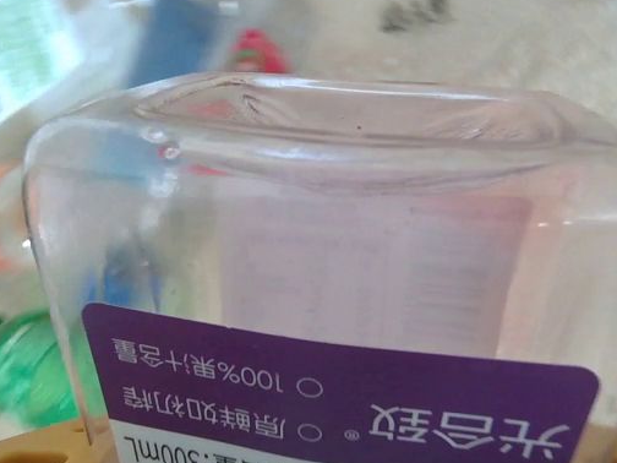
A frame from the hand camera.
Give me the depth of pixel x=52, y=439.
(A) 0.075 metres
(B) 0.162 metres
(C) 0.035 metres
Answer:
A
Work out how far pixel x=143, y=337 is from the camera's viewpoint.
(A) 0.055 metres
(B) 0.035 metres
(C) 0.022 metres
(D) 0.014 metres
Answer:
A
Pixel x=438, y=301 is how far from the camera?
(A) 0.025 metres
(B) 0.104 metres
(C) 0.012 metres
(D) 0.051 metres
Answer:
D
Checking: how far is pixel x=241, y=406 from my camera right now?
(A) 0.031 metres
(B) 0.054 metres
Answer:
B
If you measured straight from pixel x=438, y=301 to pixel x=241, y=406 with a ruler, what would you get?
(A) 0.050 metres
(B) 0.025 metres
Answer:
B
